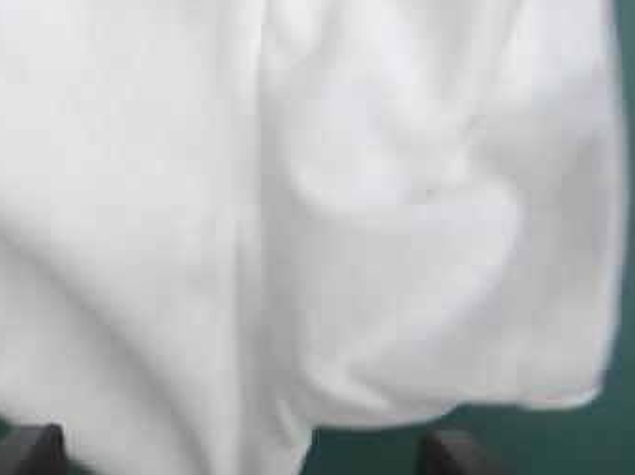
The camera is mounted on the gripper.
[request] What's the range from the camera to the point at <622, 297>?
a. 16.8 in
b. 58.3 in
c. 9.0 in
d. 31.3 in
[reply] c
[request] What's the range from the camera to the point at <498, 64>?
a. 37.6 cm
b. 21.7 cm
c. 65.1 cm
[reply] b
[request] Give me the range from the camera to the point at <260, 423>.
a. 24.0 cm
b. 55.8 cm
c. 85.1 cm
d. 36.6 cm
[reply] a
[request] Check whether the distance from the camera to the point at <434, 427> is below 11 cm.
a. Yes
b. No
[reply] b
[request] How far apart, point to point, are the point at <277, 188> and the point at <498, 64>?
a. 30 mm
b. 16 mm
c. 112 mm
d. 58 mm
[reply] d
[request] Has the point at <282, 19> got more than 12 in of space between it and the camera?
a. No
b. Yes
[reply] a
